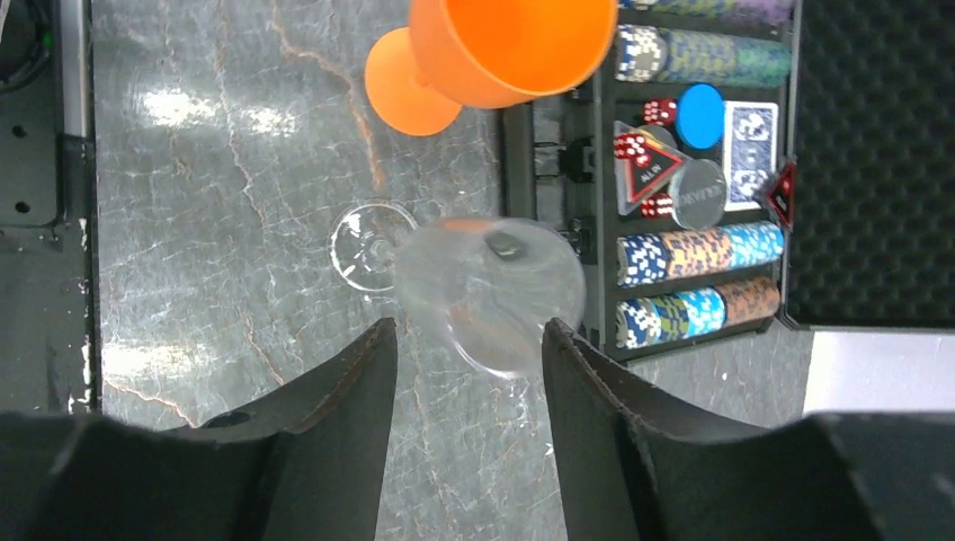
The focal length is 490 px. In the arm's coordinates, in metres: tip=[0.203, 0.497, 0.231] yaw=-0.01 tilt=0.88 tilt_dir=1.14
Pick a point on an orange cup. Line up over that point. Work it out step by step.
Orange cup: pixel (443, 73)
Going straight down, the gripper lands at: (340, 266)
Gap right in the image ~ 0.026 m
Gap up in the image ~ 0.099 m
Image right, in the arm's axes = (cos(yaw), sin(yaw)) = (cos(-0.01), sin(-0.01)) = (1.000, -0.010)
Image up, in the arm's axes = (-sin(yaw), cos(yaw)) = (0.010, 1.000)
Move = gap right * image right + gap up * image up = 0.026 * (1.000, -0.010) + 0.099 * (0.010, 1.000) = (0.027, 0.099) m
Goal = tip + move = (0.203, 0.497) + (0.027, 0.099) = (0.230, 0.596) m
Distance to move = sqrt(0.027**2 + 0.099**2) = 0.103 m
Lined up before the move (within 0.02 m)? 0.103 >= 0.02, so no
